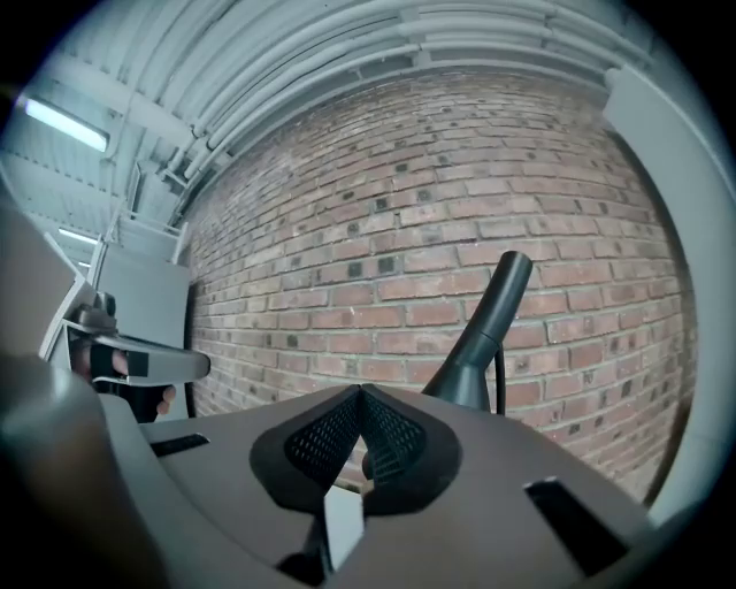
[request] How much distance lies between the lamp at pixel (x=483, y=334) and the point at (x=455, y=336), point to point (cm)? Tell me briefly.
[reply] Looks like 16.9 centimetres.
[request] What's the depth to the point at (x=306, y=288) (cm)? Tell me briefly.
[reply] Looks like 46.9 centimetres.
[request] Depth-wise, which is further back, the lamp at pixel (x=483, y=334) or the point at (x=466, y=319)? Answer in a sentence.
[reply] The point at (x=466, y=319) is more distant.
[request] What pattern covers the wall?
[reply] rows of reddish bricks
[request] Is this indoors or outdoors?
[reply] indoors
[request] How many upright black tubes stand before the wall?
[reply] one
